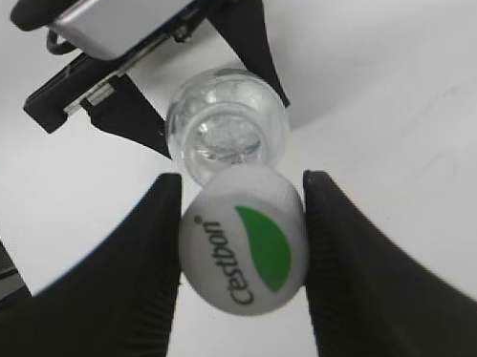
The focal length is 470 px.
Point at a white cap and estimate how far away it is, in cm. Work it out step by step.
Location: (243, 241)
Opposite edges: (233, 166), (251, 314)
Size in the image = sqrt((251 - 233)^2 + (314 - 166)^2) = 149 px
Physical size ≈ 3.4 cm
Depth = focal length * physical size / size in the image = 470 * 3.4 / 149 = 10.7 cm
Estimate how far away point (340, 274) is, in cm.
7.9
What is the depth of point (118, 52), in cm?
15.7
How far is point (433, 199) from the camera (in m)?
0.332
